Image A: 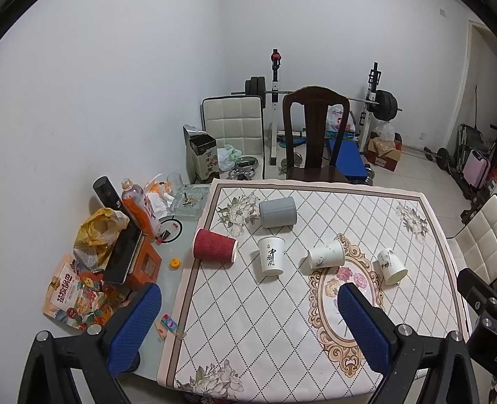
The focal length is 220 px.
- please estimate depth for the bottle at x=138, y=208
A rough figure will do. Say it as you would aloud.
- fifty-six centimetres
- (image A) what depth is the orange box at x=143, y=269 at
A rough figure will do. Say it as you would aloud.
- fifty centimetres
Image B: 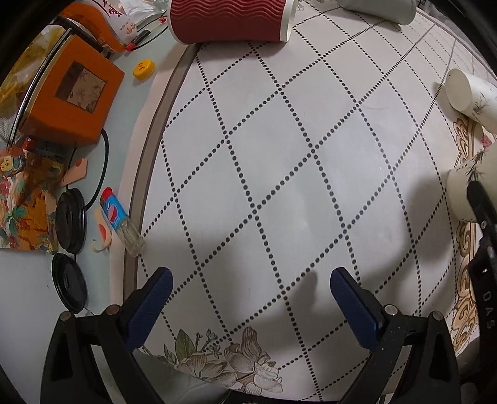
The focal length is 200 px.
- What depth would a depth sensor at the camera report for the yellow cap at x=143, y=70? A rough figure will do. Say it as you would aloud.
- eighteen centimetres
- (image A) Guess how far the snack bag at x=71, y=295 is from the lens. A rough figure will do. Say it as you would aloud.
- thirty-six centimetres
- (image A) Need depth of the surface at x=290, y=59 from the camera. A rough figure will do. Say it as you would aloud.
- one hundred eighty-four centimetres
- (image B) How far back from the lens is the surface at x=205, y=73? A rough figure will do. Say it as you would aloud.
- sixteen centimetres
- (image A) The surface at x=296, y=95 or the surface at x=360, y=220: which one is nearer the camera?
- the surface at x=360, y=220
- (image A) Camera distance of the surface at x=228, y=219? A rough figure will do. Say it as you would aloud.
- seventy centimetres
